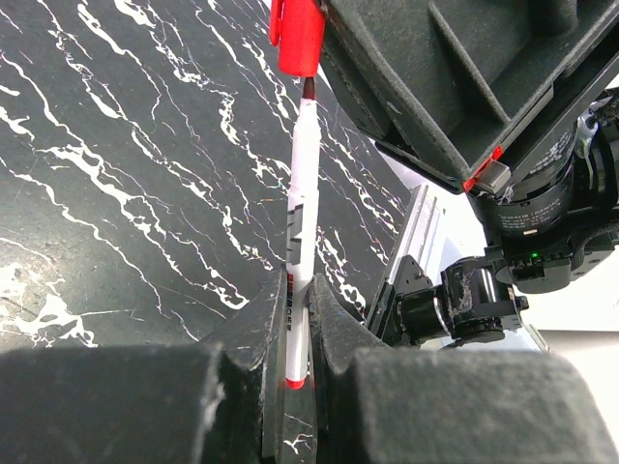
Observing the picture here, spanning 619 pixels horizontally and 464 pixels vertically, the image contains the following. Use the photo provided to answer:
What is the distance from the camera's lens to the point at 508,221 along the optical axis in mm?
218

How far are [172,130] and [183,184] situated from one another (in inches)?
2.18

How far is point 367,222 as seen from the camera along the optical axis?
52.0cm

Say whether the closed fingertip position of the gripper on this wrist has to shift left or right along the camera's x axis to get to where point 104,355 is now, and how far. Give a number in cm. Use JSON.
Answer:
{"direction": "left", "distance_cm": 1.6}

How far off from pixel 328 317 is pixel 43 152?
0.881ft

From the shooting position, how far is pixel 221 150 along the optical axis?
0.386 meters

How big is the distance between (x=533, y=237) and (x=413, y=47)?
0.599 feet

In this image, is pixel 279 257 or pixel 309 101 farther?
pixel 279 257

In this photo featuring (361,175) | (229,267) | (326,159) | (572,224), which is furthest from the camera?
(361,175)

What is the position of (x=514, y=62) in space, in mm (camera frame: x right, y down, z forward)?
(74, -60, 131)

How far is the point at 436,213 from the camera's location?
68.1 cm

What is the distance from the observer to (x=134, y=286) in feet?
0.912

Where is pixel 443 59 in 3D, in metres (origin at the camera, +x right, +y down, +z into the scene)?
(0.043, -0.053, 0.115)

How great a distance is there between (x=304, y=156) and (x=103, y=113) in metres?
0.269

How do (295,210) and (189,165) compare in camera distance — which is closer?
(295,210)

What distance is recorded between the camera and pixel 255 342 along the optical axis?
0.082 meters

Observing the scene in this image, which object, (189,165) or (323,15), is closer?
(323,15)

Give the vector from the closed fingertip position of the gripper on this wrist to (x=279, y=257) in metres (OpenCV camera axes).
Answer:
(-0.022, 0.005, 0.237)

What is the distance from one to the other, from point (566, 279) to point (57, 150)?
1.195 ft

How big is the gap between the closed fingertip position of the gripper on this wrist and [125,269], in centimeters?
18.2

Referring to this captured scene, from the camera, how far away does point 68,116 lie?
0.950 feet

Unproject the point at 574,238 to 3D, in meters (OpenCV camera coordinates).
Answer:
(0.169, 0.003, 0.233)

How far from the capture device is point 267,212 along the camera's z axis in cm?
39.9

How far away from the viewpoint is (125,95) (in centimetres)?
33.2

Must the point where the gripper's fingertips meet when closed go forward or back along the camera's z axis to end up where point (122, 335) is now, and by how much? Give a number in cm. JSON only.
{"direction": "forward", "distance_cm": 11.1}

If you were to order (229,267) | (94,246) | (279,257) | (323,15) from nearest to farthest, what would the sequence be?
(323,15), (94,246), (229,267), (279,257)

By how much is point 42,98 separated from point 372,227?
0.392 metres
